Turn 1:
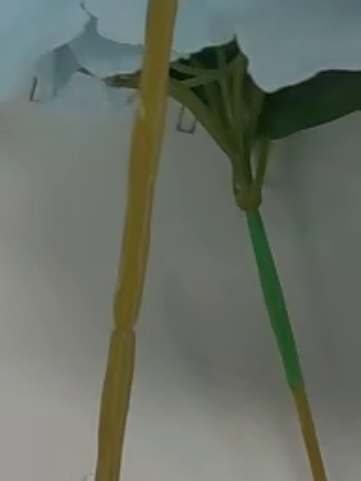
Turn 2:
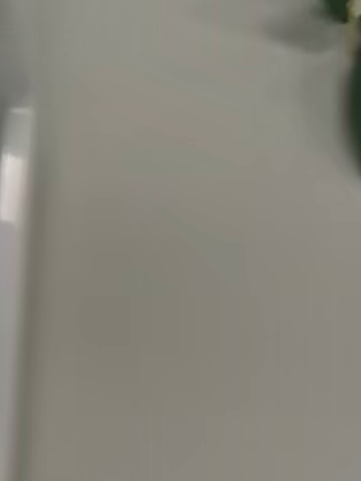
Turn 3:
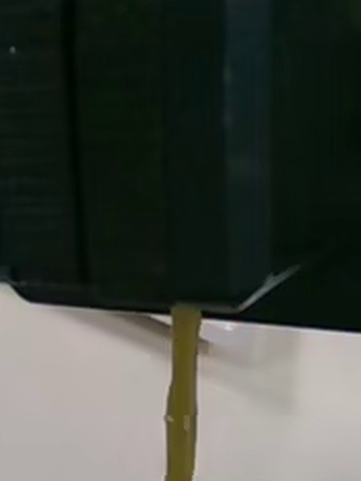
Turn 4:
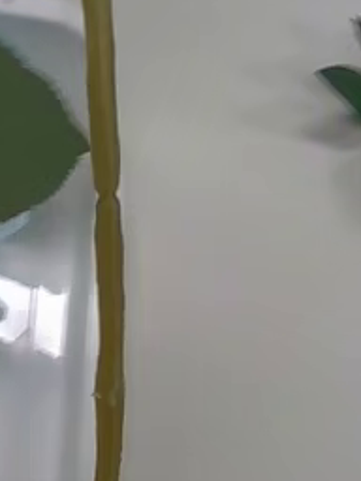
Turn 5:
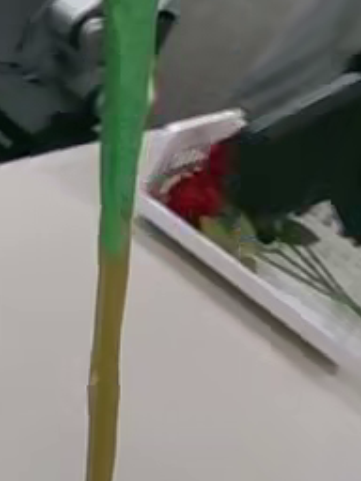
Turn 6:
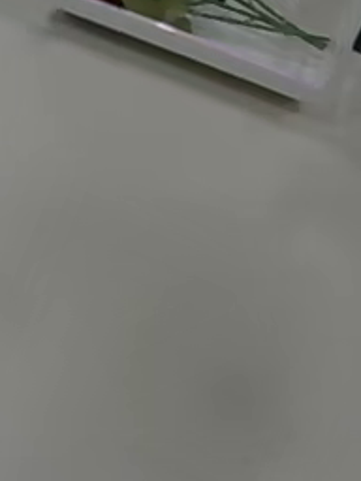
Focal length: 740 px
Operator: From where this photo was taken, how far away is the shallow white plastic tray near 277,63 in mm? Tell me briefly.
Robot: The depth is 930 millimeters.
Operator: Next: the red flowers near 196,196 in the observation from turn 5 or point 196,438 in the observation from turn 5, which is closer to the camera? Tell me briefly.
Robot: point 196,438 in the observation from turn 5
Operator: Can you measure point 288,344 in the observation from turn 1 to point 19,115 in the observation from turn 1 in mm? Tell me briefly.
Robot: Just about 105 millimeters.
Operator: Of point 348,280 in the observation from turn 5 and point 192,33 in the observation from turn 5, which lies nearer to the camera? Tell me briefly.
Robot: Going with point 348,280 in the observation from turn 5.
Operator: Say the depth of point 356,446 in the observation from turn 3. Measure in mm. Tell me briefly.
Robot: About 703 millimeters.
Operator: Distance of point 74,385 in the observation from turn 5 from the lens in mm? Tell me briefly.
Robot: It's about 608 millimeters away.
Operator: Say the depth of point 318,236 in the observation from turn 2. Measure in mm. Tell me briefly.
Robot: Looks like 366 millimeters.
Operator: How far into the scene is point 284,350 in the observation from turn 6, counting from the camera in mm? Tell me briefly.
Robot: I'd say 572 millimeters.
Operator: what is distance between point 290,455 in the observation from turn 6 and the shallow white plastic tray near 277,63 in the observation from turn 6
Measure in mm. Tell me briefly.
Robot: That's roughly 562 millimeters.
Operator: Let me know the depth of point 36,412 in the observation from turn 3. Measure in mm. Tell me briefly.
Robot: I'd estimate 569 millimeters.
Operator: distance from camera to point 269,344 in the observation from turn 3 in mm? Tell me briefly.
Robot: Approximately 816 millimeters.
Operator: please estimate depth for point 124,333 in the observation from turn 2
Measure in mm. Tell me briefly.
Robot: Point 124,333 in the observation from turn 2 sits about 317 millimeters away.
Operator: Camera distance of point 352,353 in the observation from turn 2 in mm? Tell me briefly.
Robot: About 352 millimeters.
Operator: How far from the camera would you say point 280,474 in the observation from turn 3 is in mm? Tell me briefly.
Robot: I'd estimate 620 millimeters.
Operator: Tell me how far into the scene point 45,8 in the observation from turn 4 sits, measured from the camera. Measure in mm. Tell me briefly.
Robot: It's 298 millimeters away.
